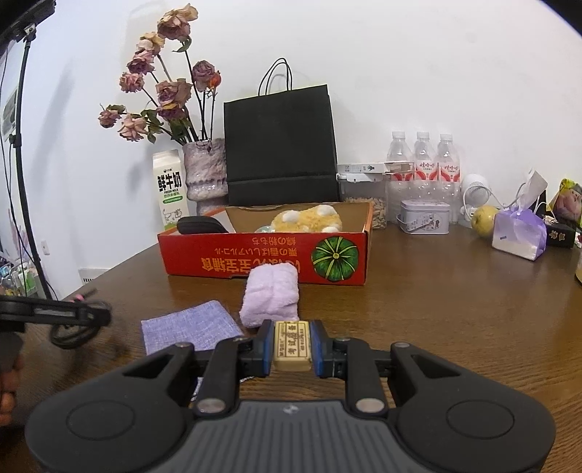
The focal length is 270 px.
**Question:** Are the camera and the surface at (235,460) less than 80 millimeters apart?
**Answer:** yes

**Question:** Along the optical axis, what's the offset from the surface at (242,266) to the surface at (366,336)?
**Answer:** approximately -133 millimeters

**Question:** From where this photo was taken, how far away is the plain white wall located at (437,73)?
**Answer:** approximately 479 millimeters

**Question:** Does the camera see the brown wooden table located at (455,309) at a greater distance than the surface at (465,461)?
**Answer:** yes

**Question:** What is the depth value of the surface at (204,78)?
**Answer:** approximately 452 millimeters

